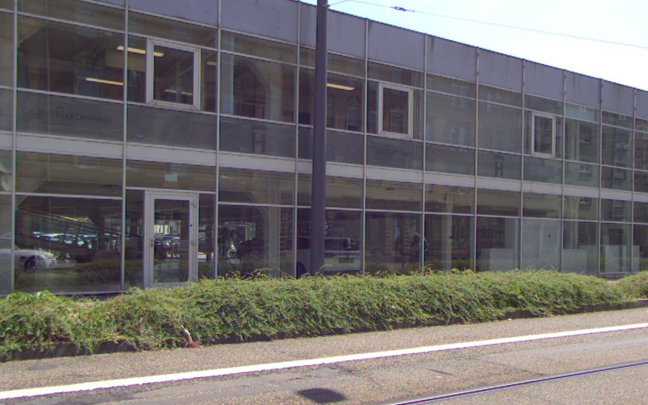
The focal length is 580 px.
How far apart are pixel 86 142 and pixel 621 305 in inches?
481

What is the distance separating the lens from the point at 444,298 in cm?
1083

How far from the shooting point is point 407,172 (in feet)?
55.8

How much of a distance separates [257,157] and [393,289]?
541cm

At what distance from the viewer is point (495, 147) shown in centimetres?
1910

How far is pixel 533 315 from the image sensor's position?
37.9 feet

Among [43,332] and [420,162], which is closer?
[43,332]

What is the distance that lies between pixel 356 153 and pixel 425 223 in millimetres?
5142

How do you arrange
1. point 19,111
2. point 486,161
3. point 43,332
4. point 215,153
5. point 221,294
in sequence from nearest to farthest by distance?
point 43,332 < point 221,294 < point 19,111 < point 215,153 < point 486,161

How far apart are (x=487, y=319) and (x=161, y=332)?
6036 millimetres

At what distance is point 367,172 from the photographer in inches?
635

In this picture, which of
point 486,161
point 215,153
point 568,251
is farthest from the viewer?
point 568,251

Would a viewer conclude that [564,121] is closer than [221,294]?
No

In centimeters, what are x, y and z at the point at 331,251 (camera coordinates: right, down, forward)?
(19, 128, 1585)

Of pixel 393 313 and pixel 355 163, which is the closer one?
pixel 393 313

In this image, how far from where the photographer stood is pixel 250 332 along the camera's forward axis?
845 cm

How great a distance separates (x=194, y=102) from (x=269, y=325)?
6.51 metres

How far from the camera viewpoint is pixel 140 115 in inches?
497

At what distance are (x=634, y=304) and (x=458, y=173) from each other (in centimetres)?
615

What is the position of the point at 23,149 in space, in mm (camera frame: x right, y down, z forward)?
(-5944, -1015, 11259)

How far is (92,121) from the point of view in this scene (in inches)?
475

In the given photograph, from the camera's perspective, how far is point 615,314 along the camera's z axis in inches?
469

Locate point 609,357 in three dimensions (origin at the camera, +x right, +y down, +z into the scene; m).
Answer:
(3.56, 1.87, 7.48)
